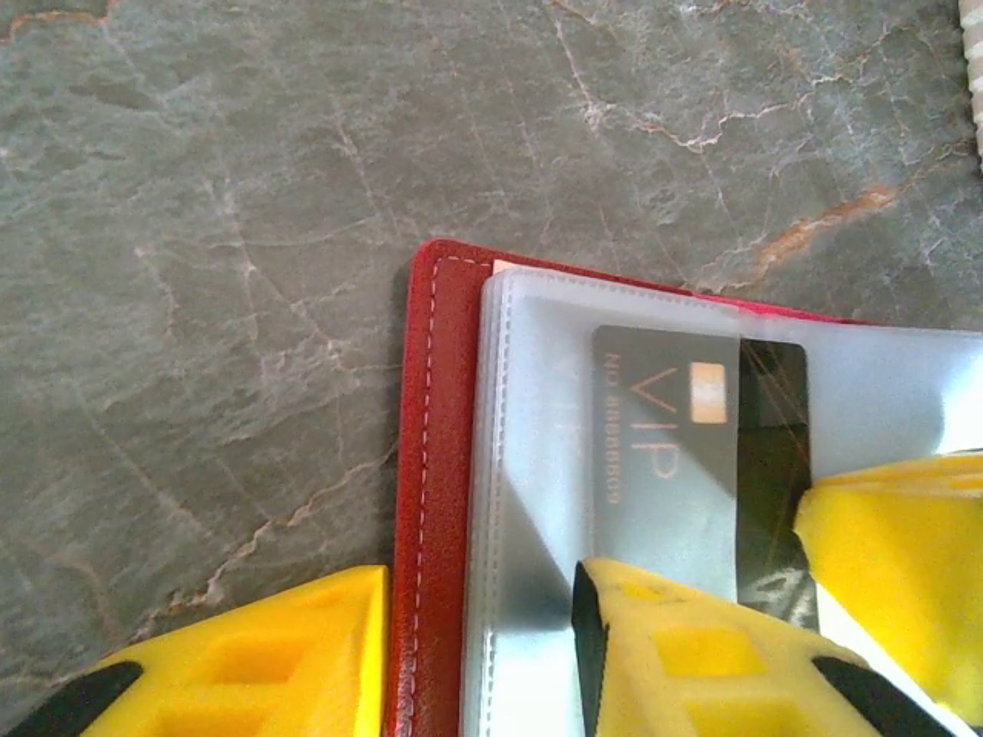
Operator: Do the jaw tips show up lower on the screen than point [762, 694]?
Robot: No.
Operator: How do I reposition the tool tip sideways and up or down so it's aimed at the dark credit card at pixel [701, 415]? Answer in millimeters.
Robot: Right 38 mm and up 16 mm.
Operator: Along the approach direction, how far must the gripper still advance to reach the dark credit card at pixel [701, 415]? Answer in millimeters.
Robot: 28 mm.
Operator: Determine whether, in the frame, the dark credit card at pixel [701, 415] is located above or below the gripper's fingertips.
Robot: Above.
